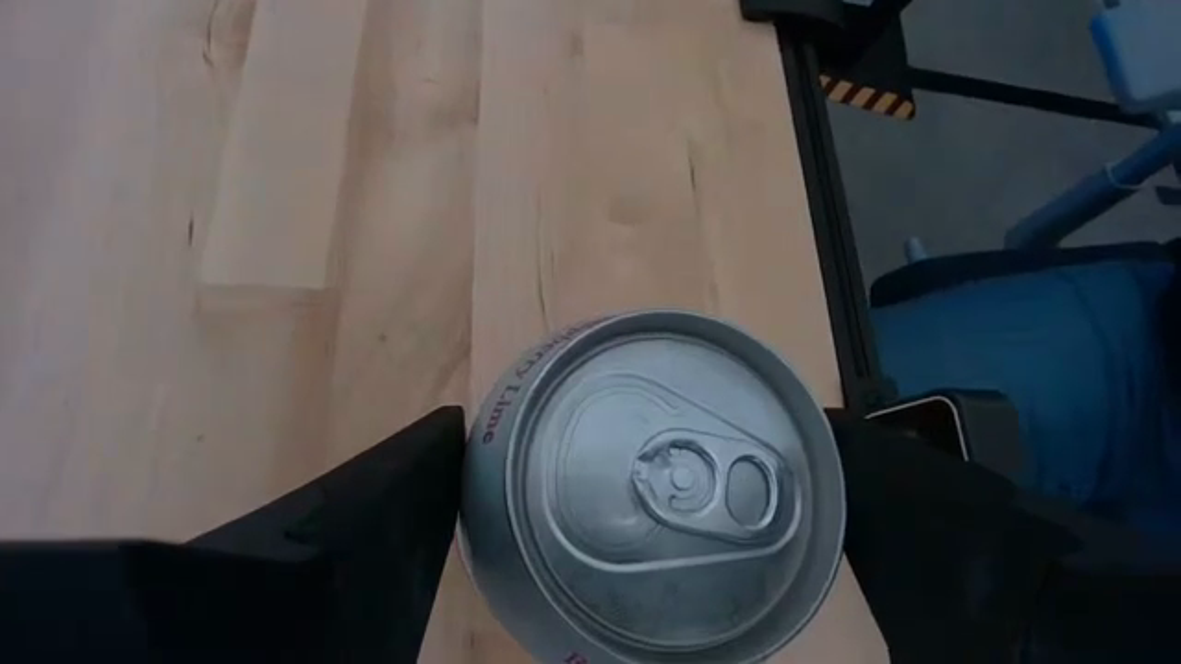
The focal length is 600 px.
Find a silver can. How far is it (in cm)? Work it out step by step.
Location: (654, 486)
Opposite edges: (463, 488), (841, 484)
Span in the image = sqrt((841 - 463)^2 + (488 - 484)^2) = 378 px
True span: about 6.0 cm
Depth = focal length * true span / span in the image = 600 * 6.0 / 378 = 9.5 cm
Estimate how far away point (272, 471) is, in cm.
17.9
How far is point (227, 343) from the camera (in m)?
0.188
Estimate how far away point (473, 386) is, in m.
0.200
